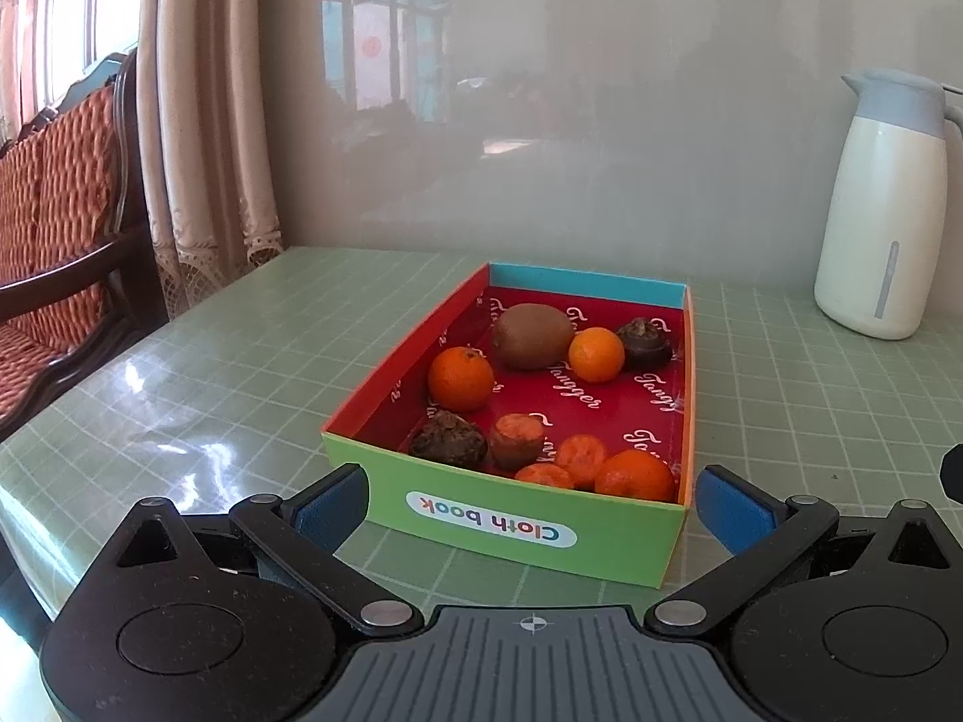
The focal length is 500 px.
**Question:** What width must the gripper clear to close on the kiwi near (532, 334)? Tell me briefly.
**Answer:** Probably around 2.3 inches.

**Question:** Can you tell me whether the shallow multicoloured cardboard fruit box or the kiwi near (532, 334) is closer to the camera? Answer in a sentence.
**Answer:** The nearer one is the shallow multicoloured cardboard fruit box.

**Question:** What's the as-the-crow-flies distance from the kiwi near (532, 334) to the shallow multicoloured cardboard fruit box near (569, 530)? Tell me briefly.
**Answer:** Around 6.8 inches.

